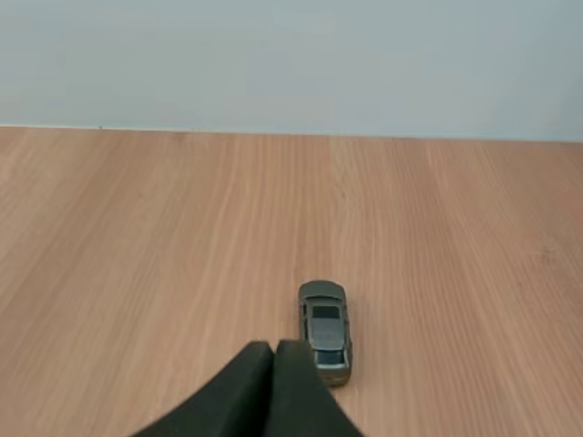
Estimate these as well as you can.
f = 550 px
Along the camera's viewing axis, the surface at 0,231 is 37.5 cm out.
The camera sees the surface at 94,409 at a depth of 26.1 cm.
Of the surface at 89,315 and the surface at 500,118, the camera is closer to the surface at 89,315.
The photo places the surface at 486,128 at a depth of 47.8 cm.
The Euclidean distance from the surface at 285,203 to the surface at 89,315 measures 15.4 cm.
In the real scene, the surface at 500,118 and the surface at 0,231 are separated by 40.3 cm, point to point.
